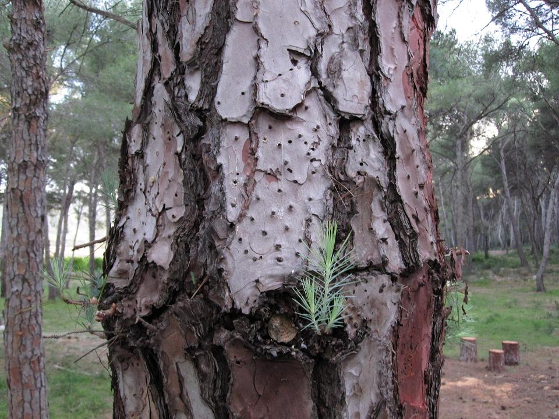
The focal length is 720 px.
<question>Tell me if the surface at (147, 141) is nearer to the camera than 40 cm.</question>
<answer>Nope.</answer>
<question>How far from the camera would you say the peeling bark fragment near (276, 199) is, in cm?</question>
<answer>~90.9 cm.</answer>
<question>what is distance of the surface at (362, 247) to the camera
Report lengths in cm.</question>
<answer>~91.8 cm.</answer>
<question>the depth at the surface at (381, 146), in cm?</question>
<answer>~95.0 cm.</answer>
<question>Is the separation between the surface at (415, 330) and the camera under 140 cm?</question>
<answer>Yep.</answer>
